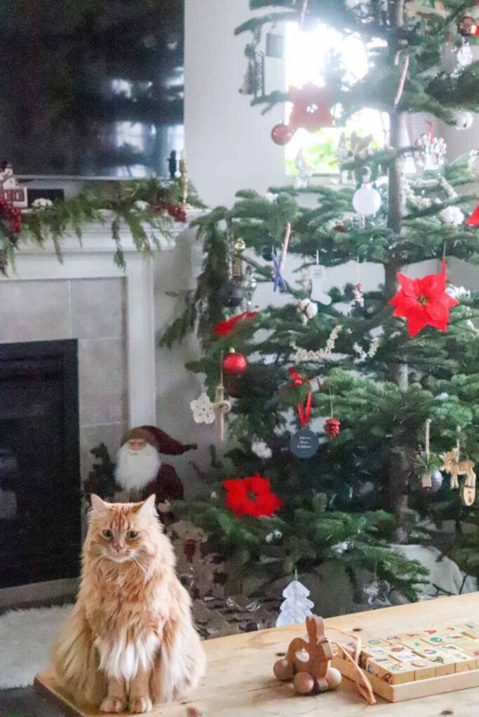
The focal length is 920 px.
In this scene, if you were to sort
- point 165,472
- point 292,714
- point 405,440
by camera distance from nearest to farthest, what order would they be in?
point 292,714 → point 405,440 → point 165,472

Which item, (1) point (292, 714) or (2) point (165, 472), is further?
(2) point (165, 472)

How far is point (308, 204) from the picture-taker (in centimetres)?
343

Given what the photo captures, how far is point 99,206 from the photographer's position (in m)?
2.84

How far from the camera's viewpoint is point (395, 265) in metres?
2.64

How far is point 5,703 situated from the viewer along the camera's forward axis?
2.39 meters

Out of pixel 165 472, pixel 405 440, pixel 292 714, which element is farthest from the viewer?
pixel 165 472

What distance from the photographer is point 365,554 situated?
8.04ft

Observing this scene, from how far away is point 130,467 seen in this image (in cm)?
289

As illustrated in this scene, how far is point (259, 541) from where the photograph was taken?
2537 mm

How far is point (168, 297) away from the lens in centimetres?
320

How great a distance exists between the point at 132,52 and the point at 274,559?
164 centimetres

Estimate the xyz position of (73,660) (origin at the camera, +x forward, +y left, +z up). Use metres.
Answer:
(1.45, 0.26, -0.47)

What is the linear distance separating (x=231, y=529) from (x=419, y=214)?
103cm

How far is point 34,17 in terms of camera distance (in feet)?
9.08

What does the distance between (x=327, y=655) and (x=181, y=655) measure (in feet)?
0.77

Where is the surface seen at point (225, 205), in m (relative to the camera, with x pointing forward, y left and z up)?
(3.27, 0.05, 0.54)

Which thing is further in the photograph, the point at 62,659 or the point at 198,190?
the point at 198,190

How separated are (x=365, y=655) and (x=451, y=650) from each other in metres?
0.16

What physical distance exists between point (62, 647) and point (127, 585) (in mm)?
174

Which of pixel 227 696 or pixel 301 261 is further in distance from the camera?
pixel 301 261

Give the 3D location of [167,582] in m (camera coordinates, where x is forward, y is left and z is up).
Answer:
(1.45, 0.11, -0.35)

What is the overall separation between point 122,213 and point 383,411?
1041mm
